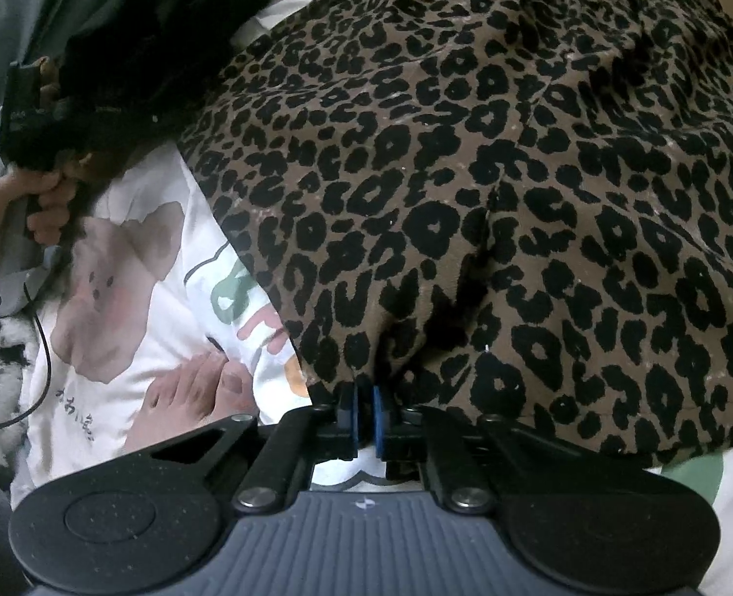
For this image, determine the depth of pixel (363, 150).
0.209 meters
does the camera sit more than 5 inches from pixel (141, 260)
Yes
